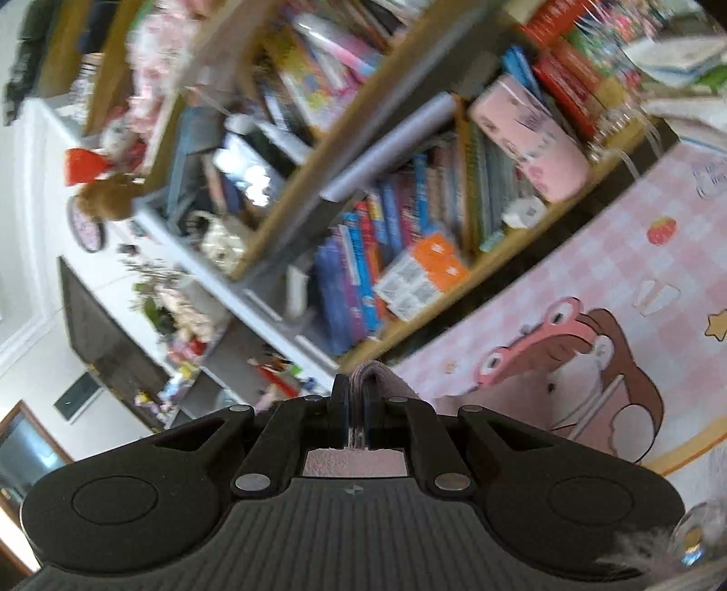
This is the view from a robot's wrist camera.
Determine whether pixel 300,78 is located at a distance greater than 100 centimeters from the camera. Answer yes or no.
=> no
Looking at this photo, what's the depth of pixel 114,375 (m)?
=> 2.016 meters
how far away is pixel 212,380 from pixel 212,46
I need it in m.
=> 1.222 meters
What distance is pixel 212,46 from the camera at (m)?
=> 0.364 meters
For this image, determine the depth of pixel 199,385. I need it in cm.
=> 124.2 centimeters
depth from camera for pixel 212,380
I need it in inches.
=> 51.1 inches
